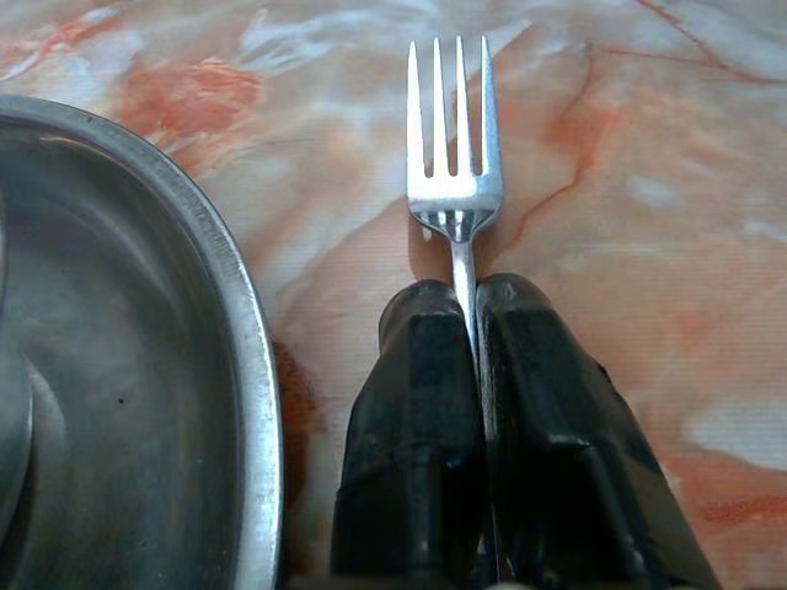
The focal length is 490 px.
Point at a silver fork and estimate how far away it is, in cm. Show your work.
Pixel: (458, 203)
Edge pixels: (408, 203), (501, 203)
Size in the image = 501 - 408 = 93 px
Actual size ≈ 2.4 cm
Distance from the camera = focal length · actual size / size in the image = 490 · 2.4 / 93 = 12.6 cm
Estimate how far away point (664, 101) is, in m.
0.155
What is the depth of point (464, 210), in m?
0.126
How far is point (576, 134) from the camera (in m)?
0.148
